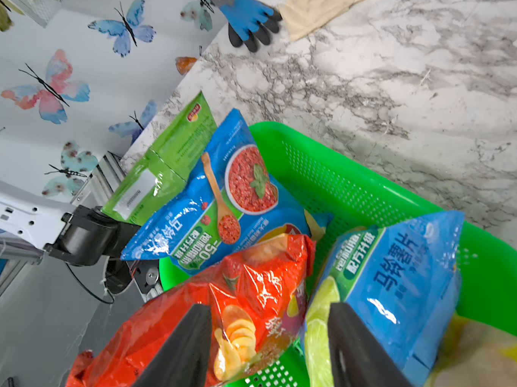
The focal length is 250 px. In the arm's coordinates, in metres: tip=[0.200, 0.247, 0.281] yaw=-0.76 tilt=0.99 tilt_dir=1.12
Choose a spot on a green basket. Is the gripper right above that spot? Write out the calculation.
Green basket: at (507, 297)
Going straight down, the gripper lands at: (318, 316)
Gap right in the image: about 0.133 m
Gap up in the image: about 0.014 m
Image right, in the arm's axes = (cos(yaw), sin(yaw)) = (cos(-0.76), sin(-0.76)) = (0.725, -0.689)
Image up, in the arm's axes = (-sin(yaw), cos(yaw)) = (0.689, 0.725)
Move = gap right * image right + gap up * image up = 0.133 * (0.725, -0.689) + 0.014 * (0.689, 0.725) = (0.106, -0.081) m
New position = tip + move = (0.200, 0.247) + (0.106, -0.081) = (0.306, 0.166) m
Length of the move = sqrt(0.106^2 + (-0.081)^2) = 0.133 m
Lined up (within 0.02 m)? 0.133 >= 0.02, so no
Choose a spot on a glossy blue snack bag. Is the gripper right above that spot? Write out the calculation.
Glossy blue snack bag: at (390, 272)
Going straight down, the gripper lands at: (318, 316)
Gap right in the image: about 0.047 m
Gap up in the image: about 0.022 m
Image right, in the arm's axes = (cos(yaw), sin(yaw)) = (cos(-0.76), sin(-0.76)) = (0.725, -0.689)
Image up, in the arm's axes = (-sin(yaw), cos(yaw)) = (0.689, 0.725)
Move = gap right * image right + gap up * image up = 0.047 * (0.725, -0.689) + 0.022 * (0.689, 0.725) = (0.049, -0.016) m
New position = tip + move = (0.200, 0.247) + (0.049, -0.016) = (0.249, 0.231) m
Length of the move = sqrt(0.049^2 + (-0.016)^2) = 0.052 m
Lined up (within 0.02 m)? 0.052 >= 0.02, so no
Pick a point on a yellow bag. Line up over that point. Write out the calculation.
Yellow bag: at (492, 368)
Going straight down, the gripper lands at: (318, 316)
Gap right in the image: about 0.084 m
Gap up in the image: about -0.020 m
Image right, in the arm's axes = (cos(yaw), sin(yaw)) = (cos(-0.76), sin(-0.76)) = (0.725, -0.689)
Image up, in the arm's axes = (-sin(yaw), cos(yaw)) = (0.689, 0.725)
Move = gap right * image right + gap up * image up = 0.084 * (0.725, -0.689) + (-0.020) * (0.689, 0.725) = (0.047, -0.072) m
New position = tip + move = (0.200, 0.247) + (0.047, -0.072) = (0.247, 0.175) m
Length of the move = sqrt(0.047^2 + (-0.072)^2) = 0.086 m
Already lined up (within 0.02 m)? 0.086 >= 0.02, so no
